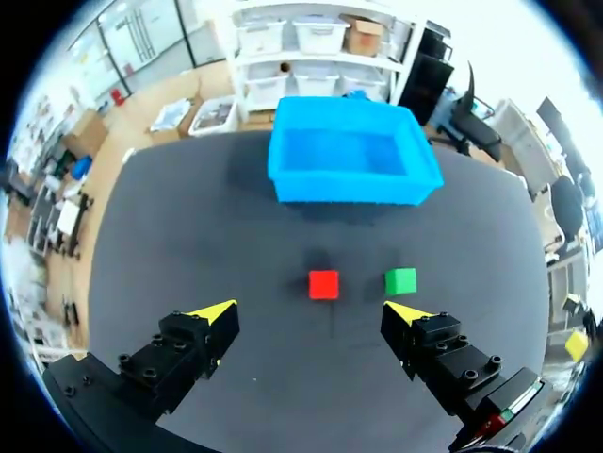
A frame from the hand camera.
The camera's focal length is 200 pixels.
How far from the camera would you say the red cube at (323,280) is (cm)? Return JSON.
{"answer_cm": 21.4}
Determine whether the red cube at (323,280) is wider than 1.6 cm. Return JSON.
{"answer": true}
